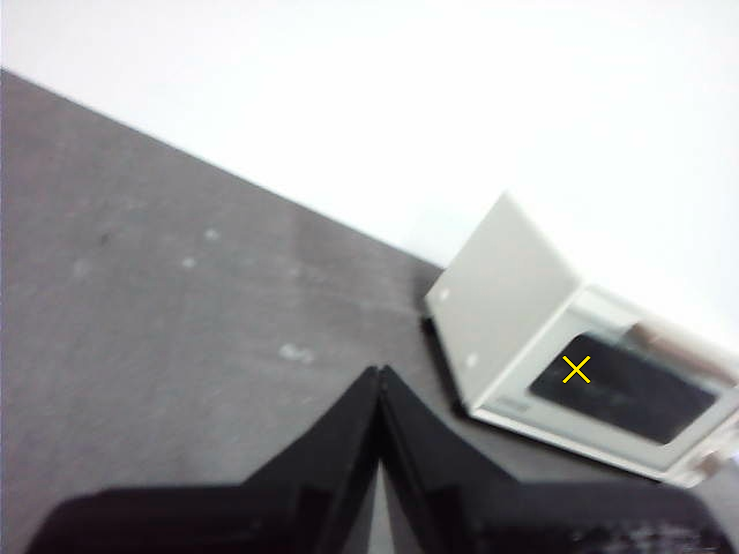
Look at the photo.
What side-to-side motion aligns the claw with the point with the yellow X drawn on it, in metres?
I need to move sideways to line up with the point with the yellow X drawn on it, and the move is 0.193 m to the right.
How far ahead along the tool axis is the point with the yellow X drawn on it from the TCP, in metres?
The approach depth from the fingertips to the point with the yellow X drawn on it is about 0.345 m.
